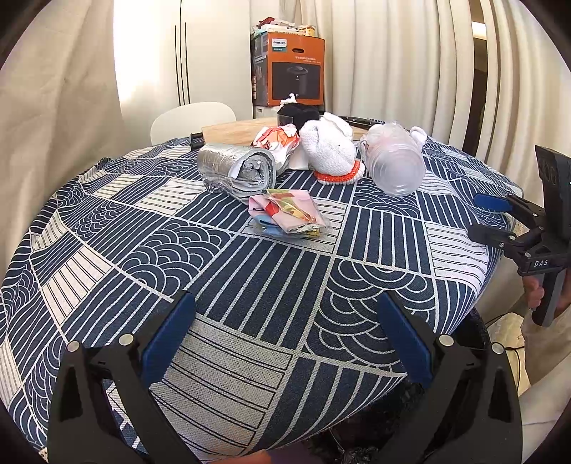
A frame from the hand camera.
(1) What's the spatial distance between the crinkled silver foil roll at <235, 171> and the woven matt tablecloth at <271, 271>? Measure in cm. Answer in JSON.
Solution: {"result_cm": 8.0}
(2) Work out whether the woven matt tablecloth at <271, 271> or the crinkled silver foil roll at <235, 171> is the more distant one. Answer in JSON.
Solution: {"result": "crinkled silver foil roll"}
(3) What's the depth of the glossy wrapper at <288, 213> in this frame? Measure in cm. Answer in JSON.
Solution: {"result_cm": 14.6}
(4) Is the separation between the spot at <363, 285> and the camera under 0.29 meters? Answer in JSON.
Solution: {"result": true}
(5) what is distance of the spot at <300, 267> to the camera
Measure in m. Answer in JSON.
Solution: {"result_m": 0.133}
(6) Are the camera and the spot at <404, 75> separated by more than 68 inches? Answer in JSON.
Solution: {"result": false}
